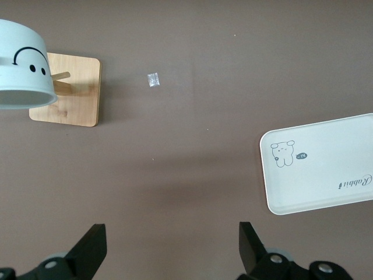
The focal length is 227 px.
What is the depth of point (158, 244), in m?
0.59
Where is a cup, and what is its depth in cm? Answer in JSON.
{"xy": [20, 65], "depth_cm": 26.5}
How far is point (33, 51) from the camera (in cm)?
28.1
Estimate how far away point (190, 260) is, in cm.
59.7
